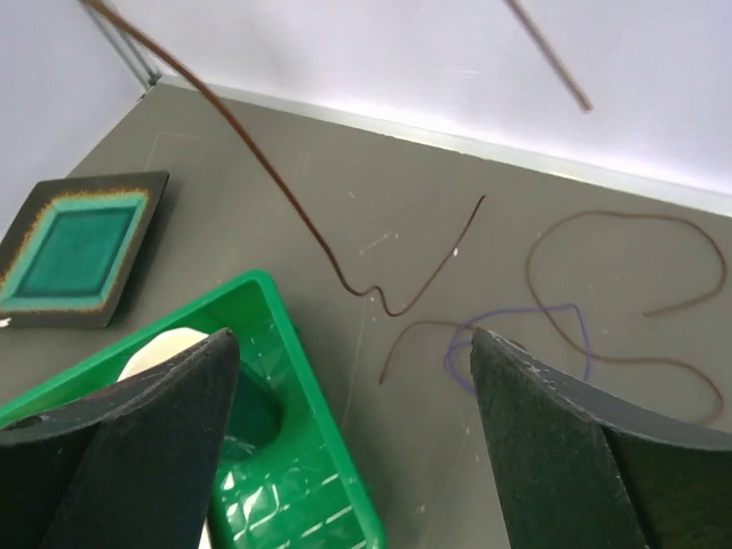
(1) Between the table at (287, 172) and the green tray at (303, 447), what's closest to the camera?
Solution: green tray
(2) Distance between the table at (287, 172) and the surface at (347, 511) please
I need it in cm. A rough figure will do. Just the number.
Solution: 37
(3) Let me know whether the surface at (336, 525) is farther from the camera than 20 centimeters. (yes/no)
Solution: yes
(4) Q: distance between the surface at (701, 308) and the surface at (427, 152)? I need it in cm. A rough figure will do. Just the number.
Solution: 29
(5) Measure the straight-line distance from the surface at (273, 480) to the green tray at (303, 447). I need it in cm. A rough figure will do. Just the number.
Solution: 3
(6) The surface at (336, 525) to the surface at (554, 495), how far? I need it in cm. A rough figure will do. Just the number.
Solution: 28
